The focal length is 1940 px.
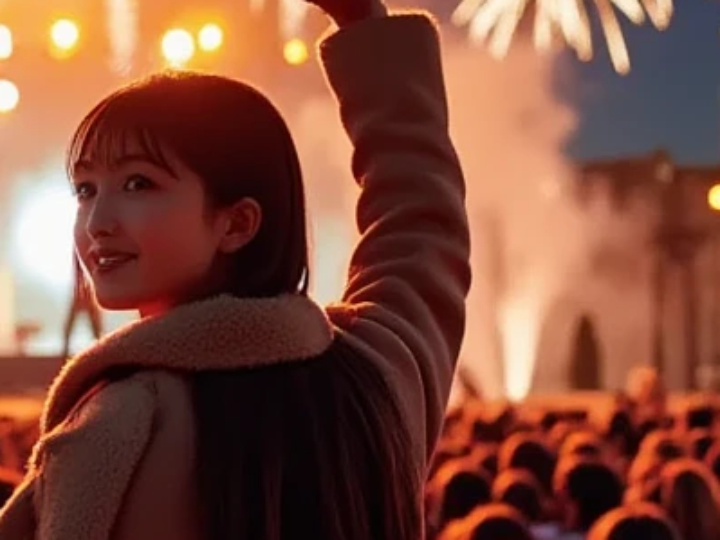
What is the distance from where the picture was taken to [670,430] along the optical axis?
427 inches

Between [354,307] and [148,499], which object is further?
[354,307]

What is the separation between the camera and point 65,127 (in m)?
35.3

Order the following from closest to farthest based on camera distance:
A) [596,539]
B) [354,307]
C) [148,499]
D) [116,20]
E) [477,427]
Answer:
[148,499] < [354,307] < [596,539] < [477,427] < [116,20]

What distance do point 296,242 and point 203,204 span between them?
0.13 meters

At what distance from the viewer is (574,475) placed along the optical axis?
7230 millimetres

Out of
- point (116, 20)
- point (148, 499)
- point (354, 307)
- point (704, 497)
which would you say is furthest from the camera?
point (116, 20)

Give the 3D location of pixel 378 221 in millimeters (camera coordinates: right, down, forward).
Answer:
(21, -58, 2326)

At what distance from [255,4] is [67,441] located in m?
29.6

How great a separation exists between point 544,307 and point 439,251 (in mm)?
28754

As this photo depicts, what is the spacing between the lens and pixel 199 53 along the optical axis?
2797 centimetres

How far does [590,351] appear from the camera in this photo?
2756cm

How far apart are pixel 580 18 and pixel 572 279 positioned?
634cm

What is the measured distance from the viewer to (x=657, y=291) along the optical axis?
28.3 metres

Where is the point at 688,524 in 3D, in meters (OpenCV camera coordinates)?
(1.05, 0.82, 6.30)

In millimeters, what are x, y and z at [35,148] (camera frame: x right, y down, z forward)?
(-6023, -2250, 35794)

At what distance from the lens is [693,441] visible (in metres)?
10.0

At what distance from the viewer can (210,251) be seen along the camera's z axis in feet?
6.79

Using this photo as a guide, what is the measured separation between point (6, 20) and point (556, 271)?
9408 millimetres

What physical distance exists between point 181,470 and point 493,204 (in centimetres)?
2940

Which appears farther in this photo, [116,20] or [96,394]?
[116,20]

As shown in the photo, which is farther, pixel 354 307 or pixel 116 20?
pixel 116 20

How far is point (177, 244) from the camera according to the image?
6.70 feet
